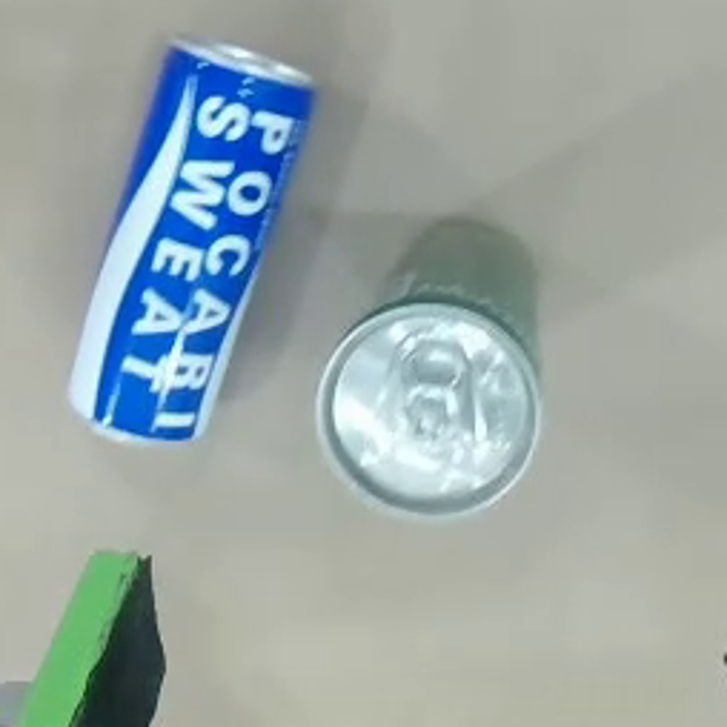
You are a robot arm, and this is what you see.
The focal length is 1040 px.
If a vertical crop line were drawn between the blue can at x=230, y=113 and the silver-ended can at x=433, y=399, which side, left or right, should you keep to retain the blue can at x=230, y=113? left
If something is placed just right of the silver-ended can at x=433, y=399 in the picture, is it on the side of the silver-ended can at x=433, y=399 that faces the blue can at x=230, y=113? no
